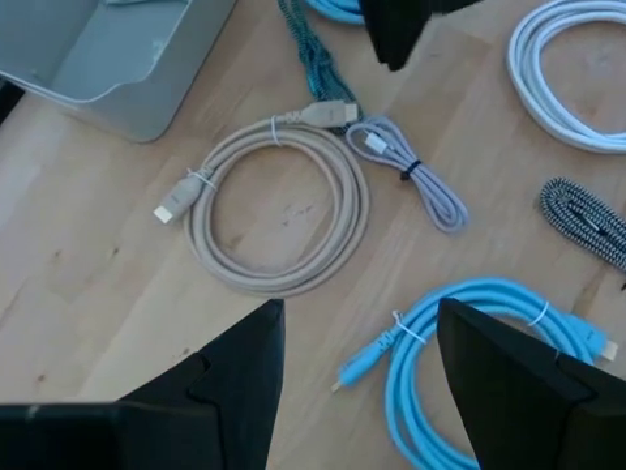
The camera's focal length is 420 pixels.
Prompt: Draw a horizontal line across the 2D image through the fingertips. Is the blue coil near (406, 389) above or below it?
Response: Below.

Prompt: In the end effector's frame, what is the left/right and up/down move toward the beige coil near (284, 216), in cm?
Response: Left by 3.9 centimetres / down by 4.1 centimetres.

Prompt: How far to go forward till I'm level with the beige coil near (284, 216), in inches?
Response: About 8.7 inches.

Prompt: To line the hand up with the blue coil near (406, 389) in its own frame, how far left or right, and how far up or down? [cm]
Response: Right by 4.7 centimetres / down by 13.4 centimetres.

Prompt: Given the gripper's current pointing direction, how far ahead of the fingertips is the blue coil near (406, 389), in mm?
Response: About 133 millimetres.

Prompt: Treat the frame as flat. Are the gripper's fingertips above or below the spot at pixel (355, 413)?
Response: Above.

